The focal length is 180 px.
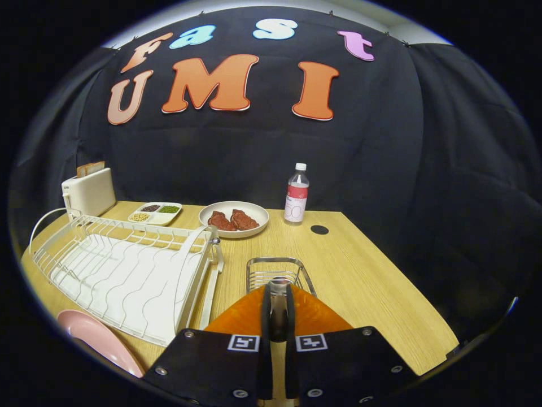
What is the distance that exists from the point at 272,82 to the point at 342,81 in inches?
10.71

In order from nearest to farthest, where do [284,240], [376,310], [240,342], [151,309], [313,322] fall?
[240,342]
[313,322]
[151,309]
[376,310]
[284,240]

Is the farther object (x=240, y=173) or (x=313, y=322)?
(x=240, y=173)

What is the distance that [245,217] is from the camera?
1.704 ft

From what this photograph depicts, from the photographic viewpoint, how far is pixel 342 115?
57.3 centimetres

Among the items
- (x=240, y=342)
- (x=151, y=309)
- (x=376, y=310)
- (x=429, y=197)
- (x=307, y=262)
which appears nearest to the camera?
(x=240, y=342)

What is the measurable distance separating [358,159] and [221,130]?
0.518 meters

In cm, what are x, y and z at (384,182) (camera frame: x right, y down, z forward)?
(45.2, -10.0, 63.9)

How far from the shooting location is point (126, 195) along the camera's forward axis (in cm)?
64.8

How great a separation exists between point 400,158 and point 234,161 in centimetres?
64.0

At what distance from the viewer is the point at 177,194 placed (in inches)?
25.70

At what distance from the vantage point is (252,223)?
0.496m

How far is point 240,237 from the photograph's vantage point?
1.421ft

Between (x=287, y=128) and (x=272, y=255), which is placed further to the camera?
(x=287, y=128)

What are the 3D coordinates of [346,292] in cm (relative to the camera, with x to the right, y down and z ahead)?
(13.2, 17.8, 27.0)

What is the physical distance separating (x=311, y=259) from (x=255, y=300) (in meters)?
0.285

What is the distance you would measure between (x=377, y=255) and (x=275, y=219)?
32.6cm

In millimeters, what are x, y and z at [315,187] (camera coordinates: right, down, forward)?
(164, -69, 671)

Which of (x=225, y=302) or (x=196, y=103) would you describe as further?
(x=196, y=103)

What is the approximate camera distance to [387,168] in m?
0.618

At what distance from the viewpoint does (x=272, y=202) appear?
2.231 ft

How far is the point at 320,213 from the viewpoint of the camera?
0.635 meters

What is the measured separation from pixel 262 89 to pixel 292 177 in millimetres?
389
